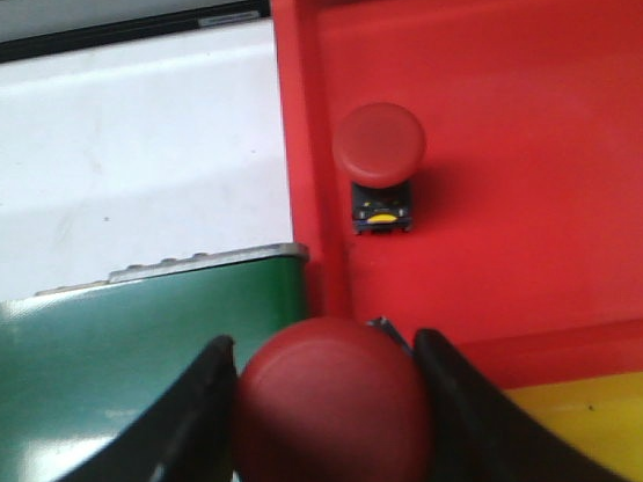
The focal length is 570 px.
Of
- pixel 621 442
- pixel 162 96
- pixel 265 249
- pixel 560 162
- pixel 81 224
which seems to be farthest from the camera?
pixel 162 96

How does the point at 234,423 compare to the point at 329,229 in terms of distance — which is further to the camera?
the point at 329,229

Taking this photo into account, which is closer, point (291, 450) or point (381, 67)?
point (291, 450)

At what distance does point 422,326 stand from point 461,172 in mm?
87

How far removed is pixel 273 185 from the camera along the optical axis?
0.32 m

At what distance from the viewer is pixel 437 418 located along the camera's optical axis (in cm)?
9.5

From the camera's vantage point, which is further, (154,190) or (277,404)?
(154,190)

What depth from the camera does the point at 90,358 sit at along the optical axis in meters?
0.23

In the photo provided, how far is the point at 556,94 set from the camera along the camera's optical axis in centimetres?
31.6

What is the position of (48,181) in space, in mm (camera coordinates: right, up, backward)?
(-160, 35, -336)

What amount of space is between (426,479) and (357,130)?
165mm

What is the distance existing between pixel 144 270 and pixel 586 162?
0.751 ft

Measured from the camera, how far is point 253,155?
32.7 centimetres

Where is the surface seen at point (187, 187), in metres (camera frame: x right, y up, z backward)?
(-0.077, 0.031, -0.324)

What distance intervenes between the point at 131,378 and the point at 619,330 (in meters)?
0.21

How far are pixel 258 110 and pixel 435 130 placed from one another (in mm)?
103

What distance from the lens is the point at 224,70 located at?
34.7cm

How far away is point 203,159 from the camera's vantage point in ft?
1.08

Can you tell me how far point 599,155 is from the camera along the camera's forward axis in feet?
0.99

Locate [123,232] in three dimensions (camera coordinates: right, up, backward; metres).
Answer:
(-0.111, 0.005, -0.319)

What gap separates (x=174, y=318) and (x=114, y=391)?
0.04 m

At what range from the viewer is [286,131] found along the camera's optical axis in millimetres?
294

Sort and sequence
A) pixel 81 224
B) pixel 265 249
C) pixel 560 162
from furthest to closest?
pixel 81 224
pixel 560 162
pixel 265 249
